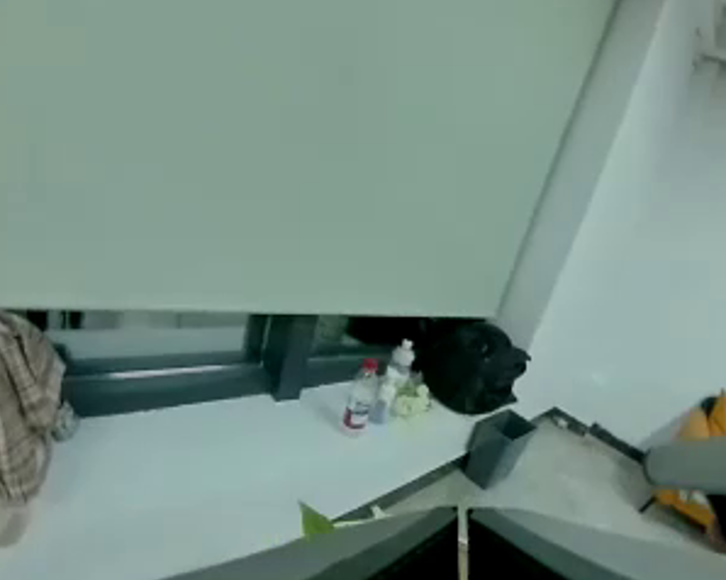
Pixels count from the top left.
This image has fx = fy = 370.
For my depth test, please say which of pixel (383, 500) and pixel (534, 408) is the farther object.

pixel (534, 408)

In three-dimensional space, how far apart are pixel (239, 279) and pixel (393, 425) (millimeters)? Roughly is fine.

615 mm

At what distance from the camera does pixel (239, 279) appear (millimeters)? Roughly is fine.

821 mm

distance from camera to pixel (383, 81) (millimeters)? Roughly is fine.

824 mm

How far off is pixel (378, 464) from whoever took this picture (millimeters)? Roughly is fine.

1047 mm

